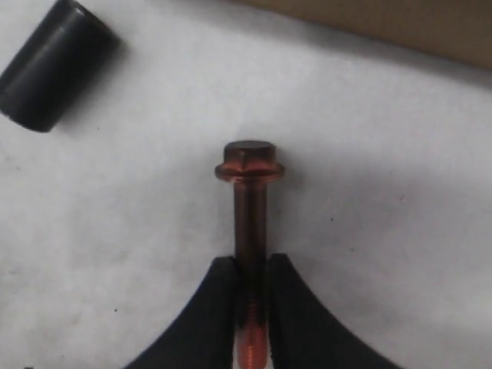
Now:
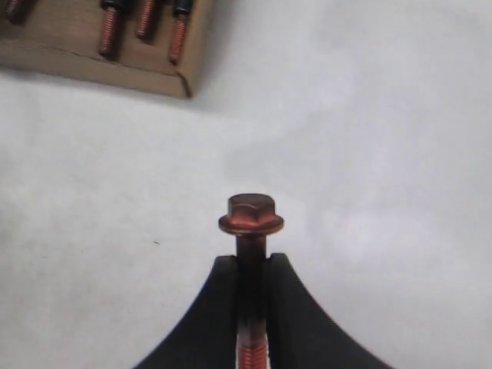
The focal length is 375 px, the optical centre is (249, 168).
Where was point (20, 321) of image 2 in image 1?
out of view
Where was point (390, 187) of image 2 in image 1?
out of view
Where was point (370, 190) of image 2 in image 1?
out of view
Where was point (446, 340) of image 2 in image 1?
out of view
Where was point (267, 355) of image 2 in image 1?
moved
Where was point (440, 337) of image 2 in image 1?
out of view
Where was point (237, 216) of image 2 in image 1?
moved
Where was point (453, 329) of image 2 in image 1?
out of view
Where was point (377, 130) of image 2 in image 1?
out of view
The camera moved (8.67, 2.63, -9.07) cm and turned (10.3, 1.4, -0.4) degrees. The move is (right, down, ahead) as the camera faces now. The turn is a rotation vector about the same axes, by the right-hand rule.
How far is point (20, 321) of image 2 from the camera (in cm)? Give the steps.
Match in image 1: out of view, so can't triangulate
Estimated depth ≈ 20.6 cm
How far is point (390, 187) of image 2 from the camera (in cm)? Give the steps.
Match in image 1: out of view, so can't triangulate
Estimated depth ≈ 22.3 cm
